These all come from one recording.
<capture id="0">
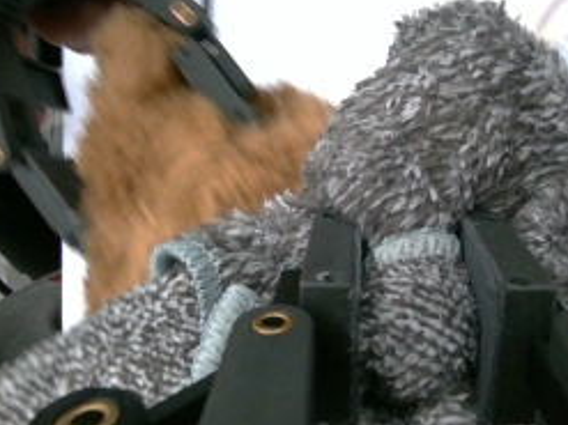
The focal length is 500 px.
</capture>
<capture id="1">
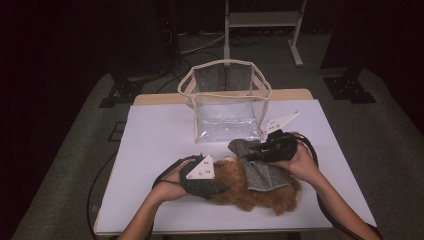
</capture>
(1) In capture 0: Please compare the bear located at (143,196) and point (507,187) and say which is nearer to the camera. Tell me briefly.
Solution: It looks like point (507,187) is nearer.
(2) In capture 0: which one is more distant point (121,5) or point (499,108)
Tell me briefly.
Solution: Point (121,5) is deeper.
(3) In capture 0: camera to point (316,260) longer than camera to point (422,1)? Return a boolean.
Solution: False
